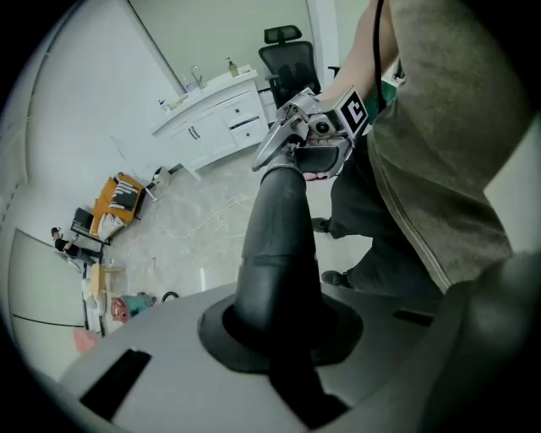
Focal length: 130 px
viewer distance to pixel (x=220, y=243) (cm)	102.1
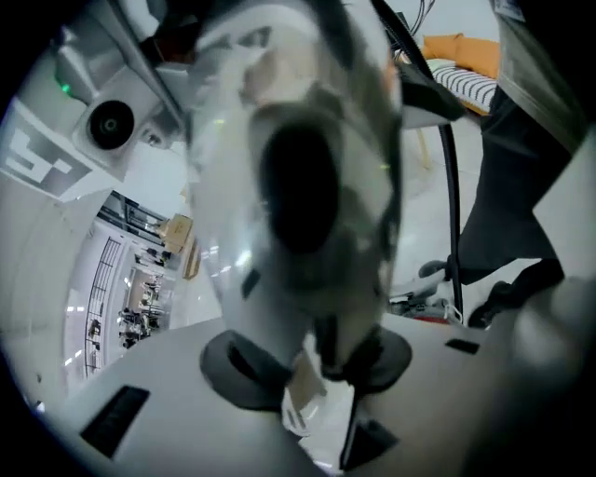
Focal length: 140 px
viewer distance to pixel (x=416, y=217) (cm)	69.2
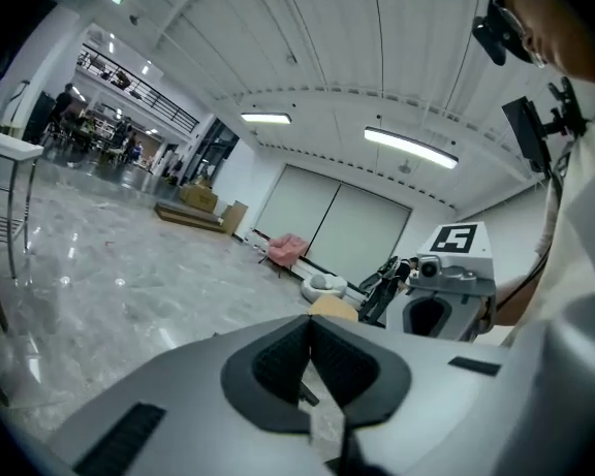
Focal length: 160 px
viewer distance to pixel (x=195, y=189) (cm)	411.3
